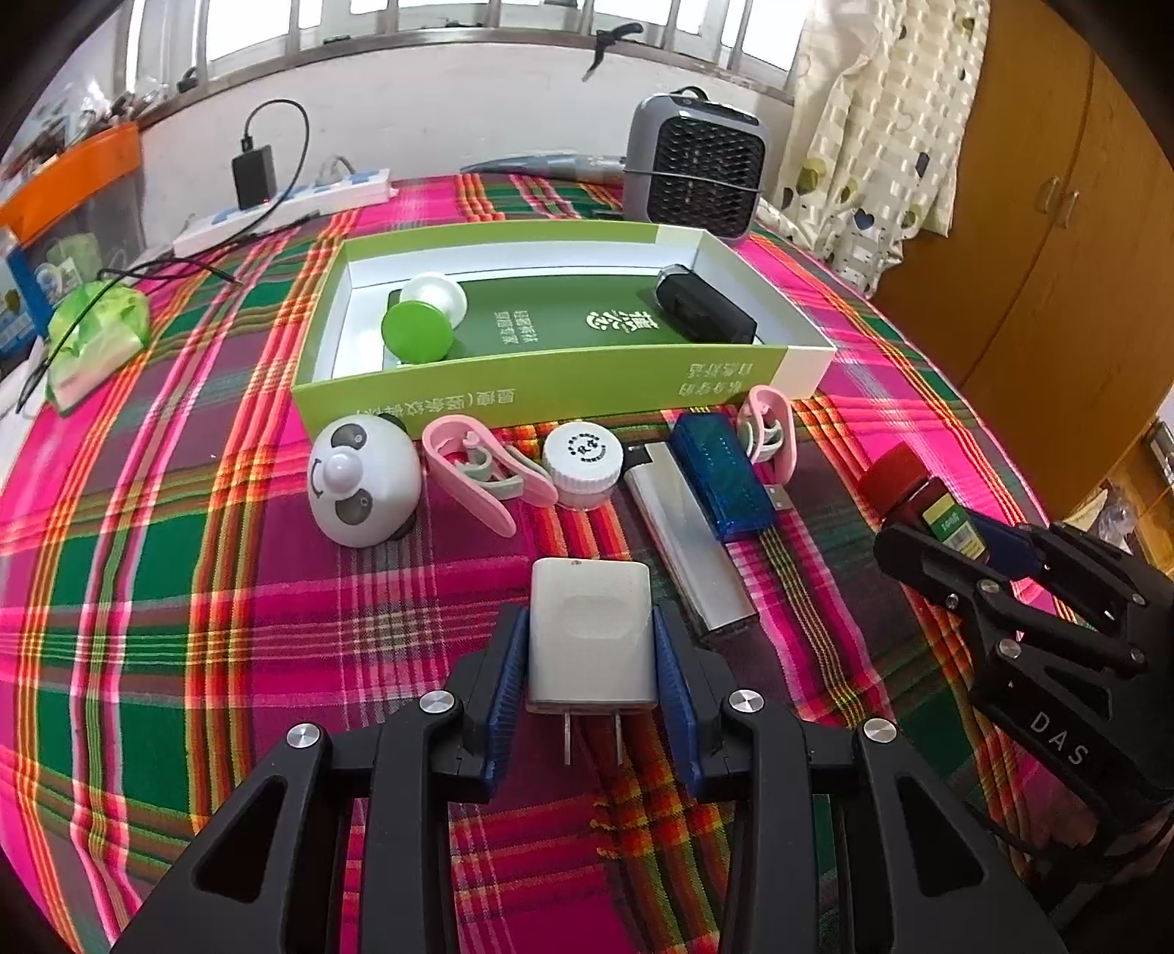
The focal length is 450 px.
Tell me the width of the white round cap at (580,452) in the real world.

1.0 inches

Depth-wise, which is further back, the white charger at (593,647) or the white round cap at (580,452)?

The white round cap

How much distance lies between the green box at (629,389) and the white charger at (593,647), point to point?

4.2 inches

